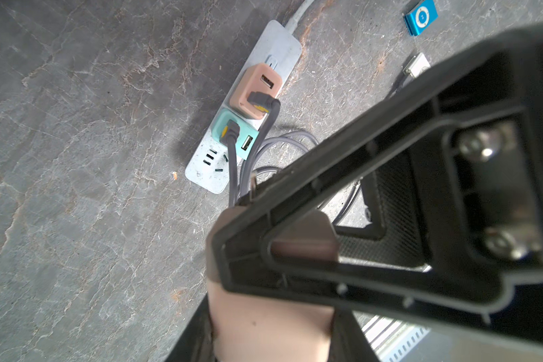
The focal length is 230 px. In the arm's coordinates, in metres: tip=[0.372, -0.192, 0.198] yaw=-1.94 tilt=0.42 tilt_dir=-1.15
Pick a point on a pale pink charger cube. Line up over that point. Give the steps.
Pale pink charger cube: at (267, 327)
Spot straight below the gripper: (269, 301)
Offset right in the image ≈ -0.006 m
Offset up in the image ≈ 0.008 m (measured parallel to the ground, though from here the point appears below the landing spot)
Image right, in the arm's axes = (cos(yaw), sin(yaw)) = (cos(-1.94), sin(-1.94)) = (-0.361, -0.933)
Image up, in the arm's axes = (-sin(yaw), cos(yaw)) = (0.933, -0.361)
Move = offset right · image right + offset up · image up = -0.006 · (-0.361, -0.933) + 0.008 · (0.933, -0.361) = (0.010, 0.003) m
Goal = tip + move = (0.372, -0.192) + (0.010, 0.003) = (0.382, -0.189) m
Length of the move = √(0.010² + 0.003²) = 0.010 m
Already lined up (within 0.02 m)? 0.010 < 0.02, so yes
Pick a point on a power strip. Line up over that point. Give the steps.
Power strip: at (283, 43)
Spot straight below the gripper: (269, 301)
Offset right in the image ≈ 0.064 m
Offset up in the image ≈ 0.149 m
Image right, in the arm's axes = (cos(yaw), sin(yaw)) = (cos(-1.94), sin(-1.94)) = (-0.361, -0.933)
Image up, in the arm's axes = (-sin(yaw), cos(yaw)) = (0.933, -0.361)
Move = offset right · image right + offset up · image up = 0.064 · (-0.361, -0.933) + 0.149 · (0.933, -0.361) = (0.116, -0.114) m
Goal = tip + move = (0.372, -0.192) + (0.116, -0.114) = (0.488, -0.306) m
Length of the move = √(0.116² + (-0.114)²) = 0.163 m
Already lined up (within 0.02 m)? 0.163 ≥ 0.02, so no
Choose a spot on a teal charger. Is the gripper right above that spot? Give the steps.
Teal charger: at (219, 119)
Spot straight below the gripper: (269, 301)
Offset right in the image ≈ -0.007 m
Offset up in the image ≈ 0.076 m
Image right, in the arm's axes = (cos(yaw), sin(yaw)) = (cos(-1.94), sin(-1.94)) = (-0.361, -0.933)
Image up, in the arm's axes = (-sin(yaw), cos(yaw)) = (0.933, -0.361)
Move = offset right · image right + offset up · image up = -0.007 · (-0.361, -0.933) + 0.076 · (0.933, -0.361) = (0.073, -0.021) m
Goal = tip + move = (0.372, -0.192) + (0.073, -0.021) = (0.445, -0.213) m
Length of the move = √(0.073² + (-0.021)²) = 0.076 m
Lined up (within 0.02 m)? 0.076 ≥ 0.02, so no
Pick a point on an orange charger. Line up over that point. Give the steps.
Orange charger: at (246, 79)
Spot straight below the gripper: (269, 301)
Offset right in the image ≈ 0.017 m (measured parallel to the ground, though from here the point appears left of the landing spot)
Offset up in the image ≈ 0.106 m
Image right, in the arm's axes = (cos(yaw), sin(yaw)) = (cos(-1.94), sin(-1.94)) = (-0.361, -0.933)
Image up, in the arm's axes = (-sin(yaw), cos(yaw)) = (0.933, -0.361)
Move = offset right · image right + offset up · image up = 0.017 · (-0.361, -0.933) + 0.106 · (0.933, -0.361) = (0.093, -0.054) m
Goal = tip + move = (0.372, -0.192) + (0.093, -0.054) = (0.465, -0.246) m
Length of the move = √(0.093² + (-0.054)²) = 0.108 m
Already lined up (within 0.02 m)? 0.108 ≥ 0.02, so no
